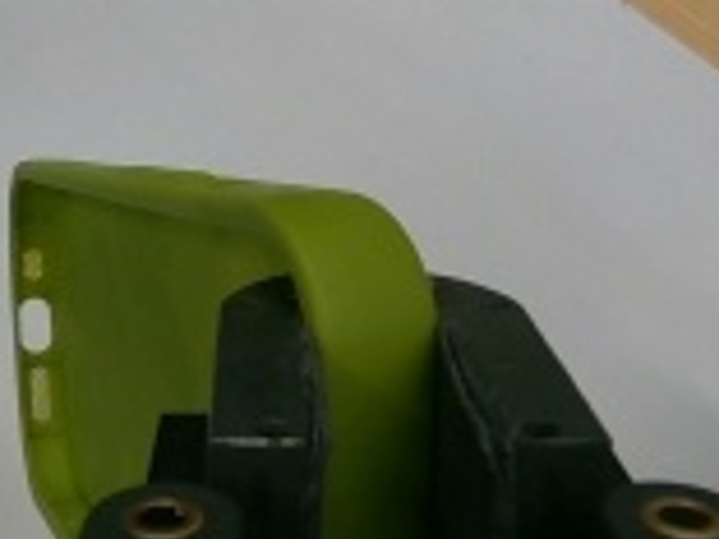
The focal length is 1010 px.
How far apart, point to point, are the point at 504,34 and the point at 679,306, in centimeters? 15.1
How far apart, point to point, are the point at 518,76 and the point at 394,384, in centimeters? 37.5
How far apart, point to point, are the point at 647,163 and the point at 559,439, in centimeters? 37.0
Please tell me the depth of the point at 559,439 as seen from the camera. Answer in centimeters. 7.4
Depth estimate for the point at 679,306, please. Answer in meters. 0.386
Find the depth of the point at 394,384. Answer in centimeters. 9.0
